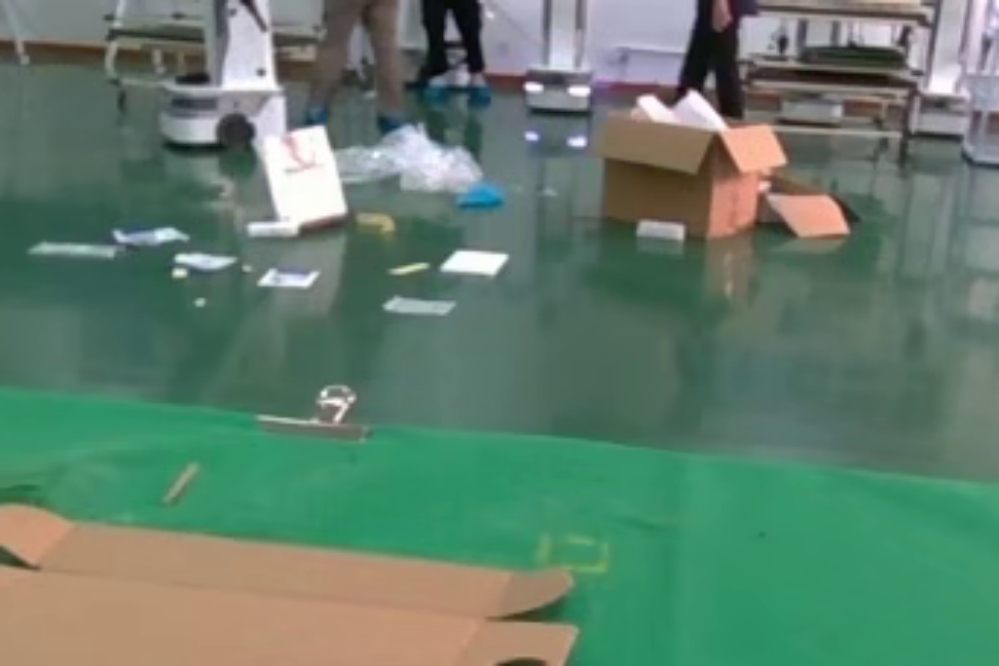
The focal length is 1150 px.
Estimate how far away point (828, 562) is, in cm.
63.3
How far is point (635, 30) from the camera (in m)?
5.65
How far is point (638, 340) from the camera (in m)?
3.20
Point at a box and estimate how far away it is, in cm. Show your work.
Position in the image: (682, 173)
Opposite edges: (605, 174), (757, 184)
Size in pixels = sqrt((757 - 605)^2 + (184 - 174)^2) = 152 px
Real size: about 55.8 cm
Distance = focal length * real size / size in pixels = 1150 * 55.8 / 152 = 422.2 cm
